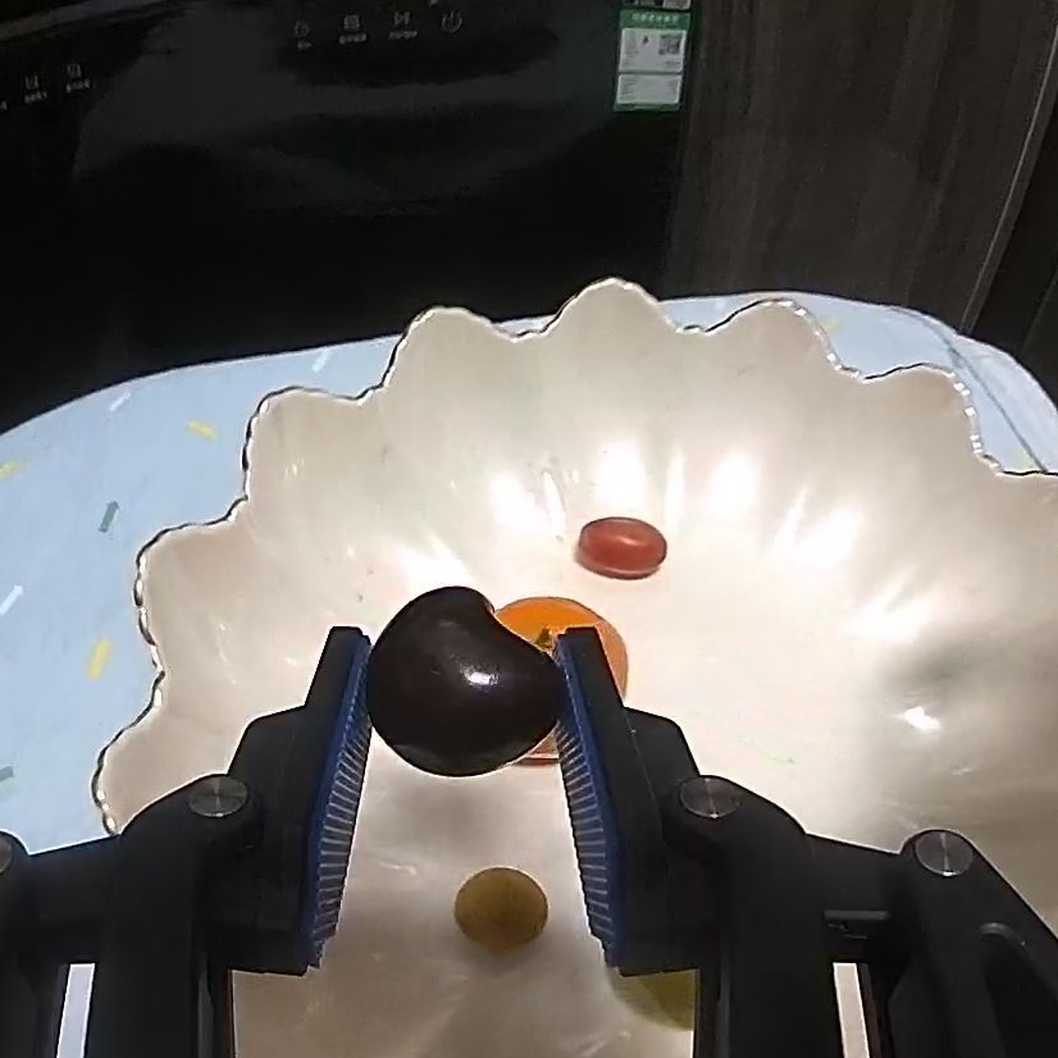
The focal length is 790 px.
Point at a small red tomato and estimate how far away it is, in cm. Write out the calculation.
Location: (621, 545)
Edges: (577, 541), (666, 554)
Span in the image = sqrt((666 - 577)^2 + (554 - 541)^2) = 90 px
Actual span ≈ 3.0 cm
Distance from the camera = focal length * actual span / span in the image = 790 * 3.0 / 90 = 26.3 cm
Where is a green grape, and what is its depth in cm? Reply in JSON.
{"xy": [497, 906], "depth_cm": 17.0}
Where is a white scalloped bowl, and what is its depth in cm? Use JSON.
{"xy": [919, 705], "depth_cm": 21.2}
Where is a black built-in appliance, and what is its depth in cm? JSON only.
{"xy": [241, 155], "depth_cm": 43.0}
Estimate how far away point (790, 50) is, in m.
0.418
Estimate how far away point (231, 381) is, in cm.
34.0
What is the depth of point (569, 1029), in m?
0.158
